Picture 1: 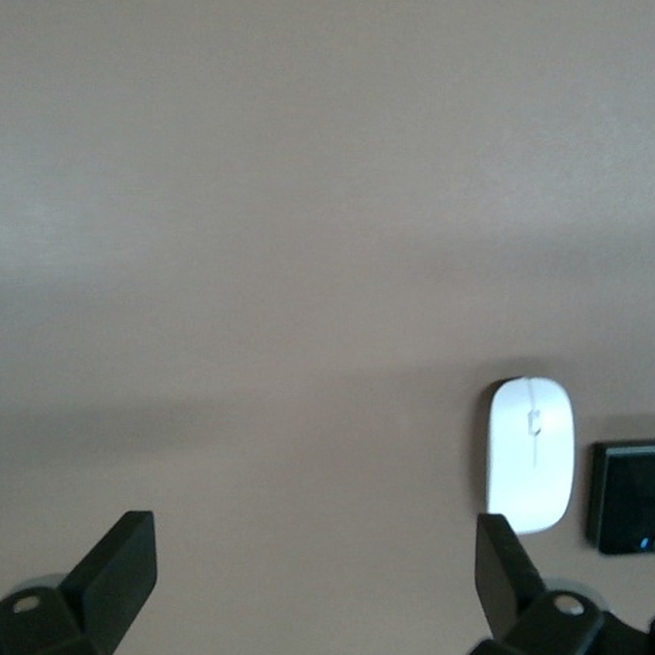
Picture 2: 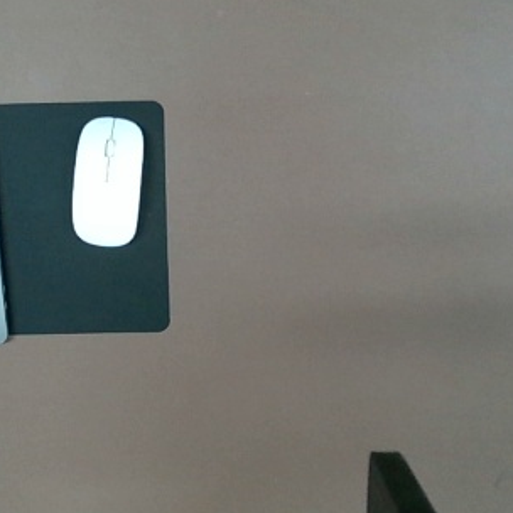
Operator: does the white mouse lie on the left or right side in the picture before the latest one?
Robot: right
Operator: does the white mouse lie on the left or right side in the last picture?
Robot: left
